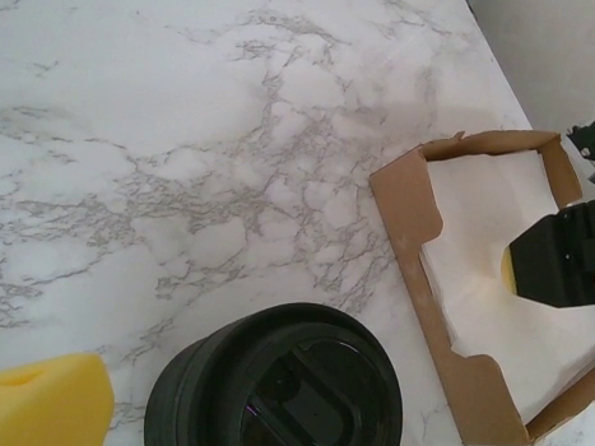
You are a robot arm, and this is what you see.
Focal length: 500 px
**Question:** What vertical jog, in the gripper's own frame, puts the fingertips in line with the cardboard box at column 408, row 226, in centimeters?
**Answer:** 9.7 centimeters down.

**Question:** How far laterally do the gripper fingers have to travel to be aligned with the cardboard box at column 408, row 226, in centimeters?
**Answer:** 3.1 centimeters right.

